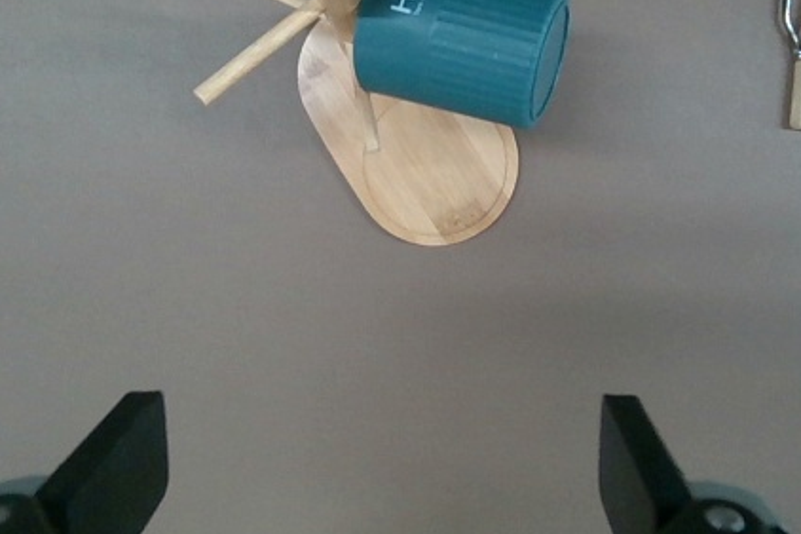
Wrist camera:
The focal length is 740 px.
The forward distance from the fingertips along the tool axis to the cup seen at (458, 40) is 22 cm.
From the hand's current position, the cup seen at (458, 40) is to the right.
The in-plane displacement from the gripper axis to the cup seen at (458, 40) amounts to 2 cm to the right and 10 cm up.
